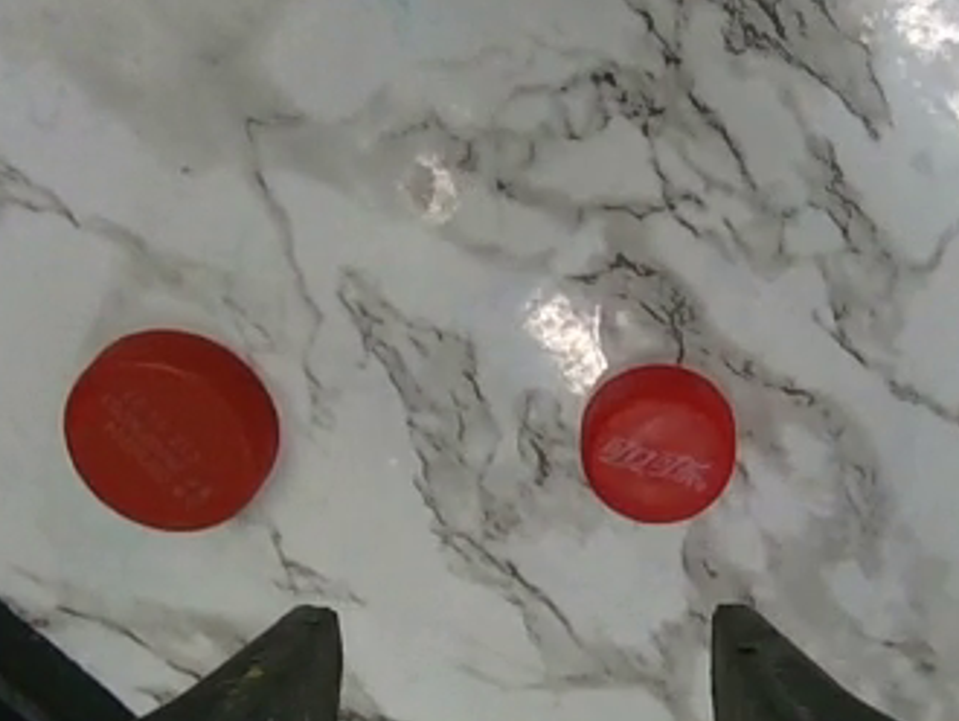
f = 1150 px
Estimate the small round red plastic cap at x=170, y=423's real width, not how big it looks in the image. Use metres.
Close to 0.039 m.

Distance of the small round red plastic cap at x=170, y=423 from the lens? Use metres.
Maybe 0.218 m.

